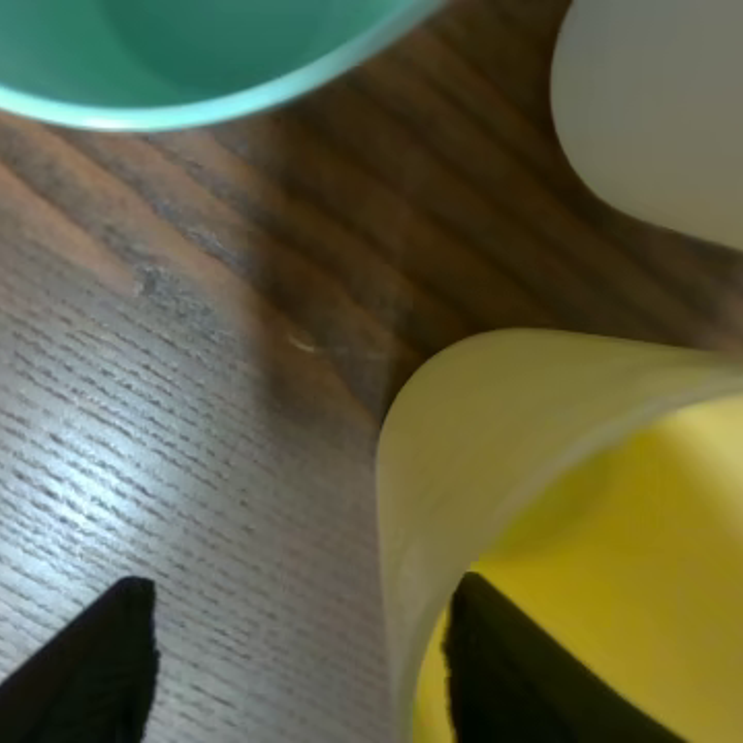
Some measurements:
**Is the pale cream cup at (735, 124) right of the gripper or left of it? Reply in plain English.**
Pretty sure it's right.

**How much more must the gripper move forward for its fingers to be level with the pale cream cup at (735, 124)? Reply in plain English.**
Looks like 0.8 cm.

**In which direction and by how much should the end effector translate sideways to align with the yellow plastic cup at (653, 558)? Reply in plain English.**
Approximately 7.3 cm to the right.

**In the direction the gripper is pointing, how far off is the yellow plastic cup at (653, 558)? Reply in plain English.**
That'd be 3.2 cm.

**What vertical jog, in the gripper's frame, puts the fingertips in line with the pale cream cup at (735, 124)? Reply in plain English.**
Jog 6.4 cm up.

